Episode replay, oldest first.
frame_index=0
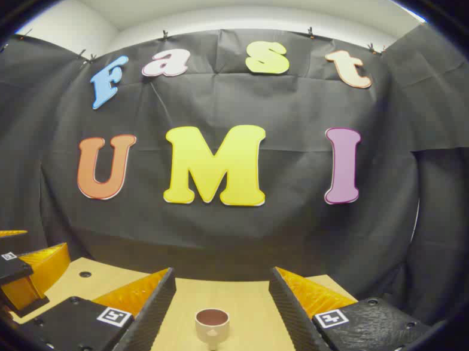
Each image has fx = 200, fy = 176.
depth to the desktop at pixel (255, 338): 30 centimeters
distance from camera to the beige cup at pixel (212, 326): 27 centimeters
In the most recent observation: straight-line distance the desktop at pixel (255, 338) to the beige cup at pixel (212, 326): 14 centimeters
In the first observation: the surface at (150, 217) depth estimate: 64 centimeters
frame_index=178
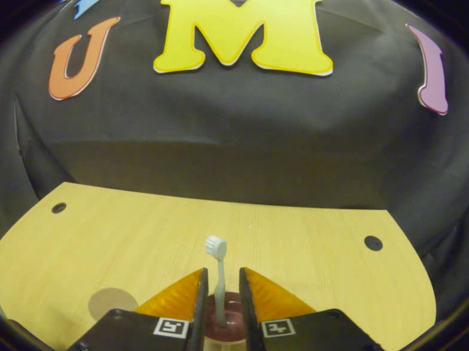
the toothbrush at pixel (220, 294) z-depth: 12 centimeters
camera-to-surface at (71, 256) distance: 24 centimeters
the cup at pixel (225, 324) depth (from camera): 12 centimeters
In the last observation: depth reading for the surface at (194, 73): 34 centimeters
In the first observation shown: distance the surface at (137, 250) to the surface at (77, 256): 35 centimeters
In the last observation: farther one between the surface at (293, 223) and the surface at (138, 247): the surface at (293, 223)
